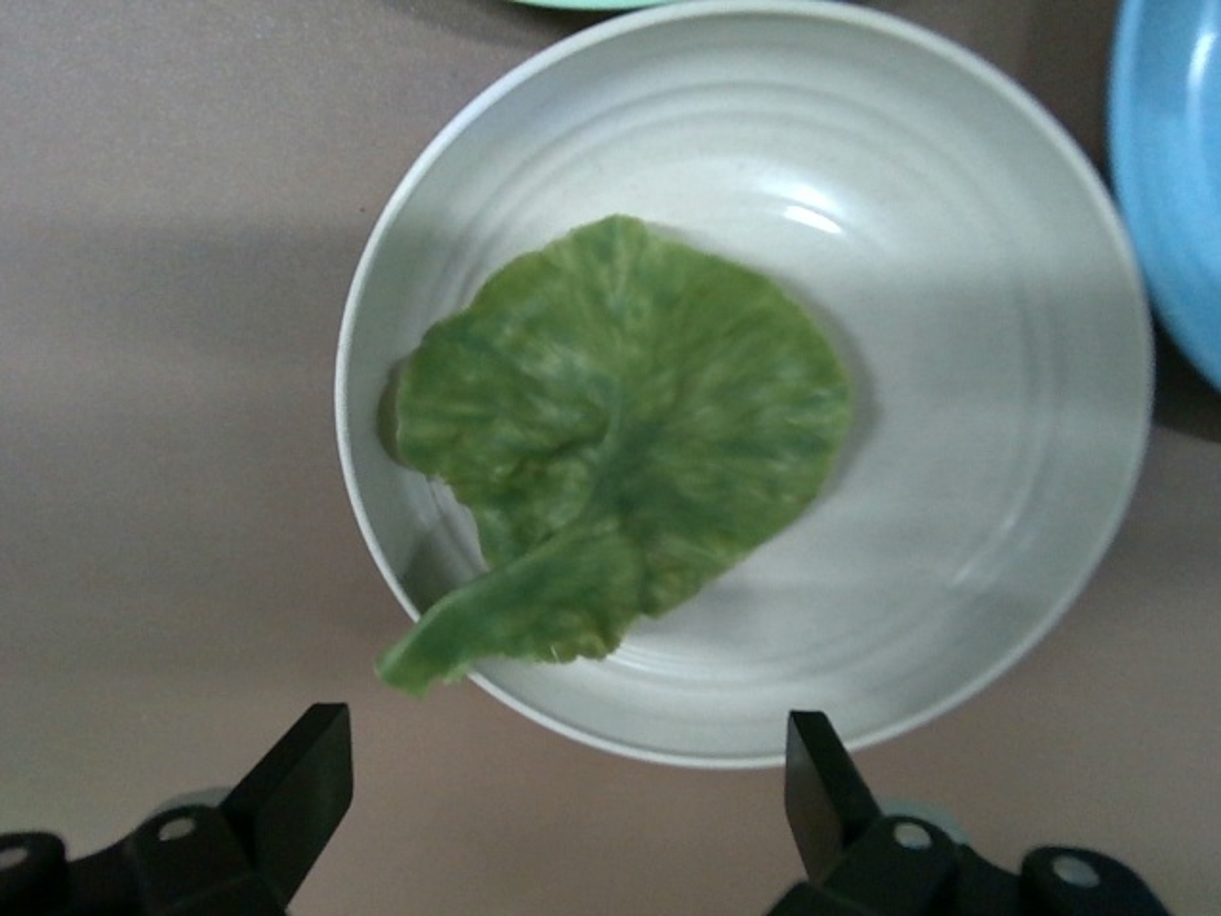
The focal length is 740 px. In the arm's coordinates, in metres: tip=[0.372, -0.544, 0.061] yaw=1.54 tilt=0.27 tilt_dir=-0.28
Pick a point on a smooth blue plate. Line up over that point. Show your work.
Smooth blue plate: at (1168, 46)
Where the gripper would land: (589, 637)
Gap right in the image ~ 0.126 m
Gap up in the image ~ 0.143 m
Image right, in the arm's axes = (cos(yaw), sin(yaw)) = (cos(1.54), sin(1.54)) = (0.031, 1.000)
Image up, in the arm's axes = (-sin(yaw), cos(yaw)) = (-1.000, 0.031)
Move = gap right * image right + gap up * image up = 0.126 * (0.031, 1.000) + 0.143 * (-1.000, 0.031) = (-0.139, 0.130) m
New position = tip + move = (0.372, -0.544) + (-0.139, 0.130) = (0.233, -0.414) m
Length of the move = sqrt((-0.139)**2 + 0.130**2) = 0.190 m
Lined up before the move (within 0.02 m)? 0.190 >= 0.02, so no
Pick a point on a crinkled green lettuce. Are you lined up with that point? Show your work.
Crinkled green lettuce: at (634, 409)
Where the gripper would land: (589, 637)
Gap right in the image ~ 0.012 m
Gap up in the image ~ 0.062 m
Image right, in the arm's axes = (cos(yaw), sin(yaw)) = (cos(1.54), sin(1.54)) = (0.031, 1.000)
Image up, in the arm's axes = (-sin(yaw), cos(yaw)) = (-1.000, 0.031)
Move = gap right * image right + gap up * image up = 0.012 * (0.031, 1.000) + 0.062 * (-1.000, 0.031) = (-0.062, 0.014) m
New position = tip + move = (0.372, -0.544) + (-0.062, 0.014) = (0.310, -0.530) m
Length of the move = sqrt((-0.062)**2 + 0.014**2) = 0.064 m
Lined up (within 0.02 m)? 0.064 >= 0.02, so no
